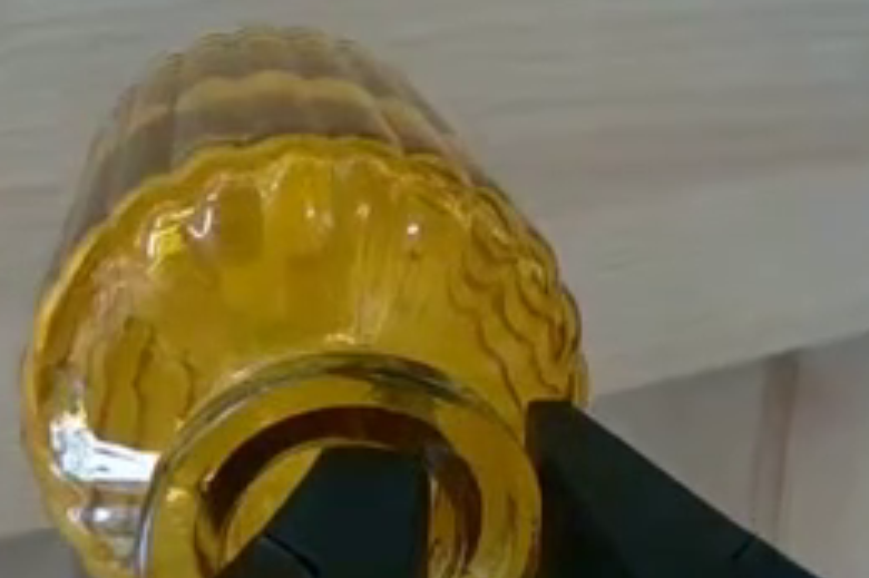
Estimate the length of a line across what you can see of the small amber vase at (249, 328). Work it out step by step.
Actual size ≈ 4.9 cm
Opposite edges: (53, 268), (522, 413)
Size in the image = √((522 - 53)² + (413 - 268)²) = 491 px
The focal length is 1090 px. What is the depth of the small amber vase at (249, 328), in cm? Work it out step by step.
Distance from the camera = focal length · actual size / size in the image = 1090 · 4.9 / 491 = 10.9 cm
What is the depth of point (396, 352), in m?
0.100
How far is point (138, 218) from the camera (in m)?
0.106
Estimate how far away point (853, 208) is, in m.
0.262
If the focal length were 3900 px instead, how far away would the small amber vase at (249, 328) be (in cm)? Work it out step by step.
Distance from the camera = focal length · actual size / size in the image = 3900 · 4.9 / 491 = 38.9 cm
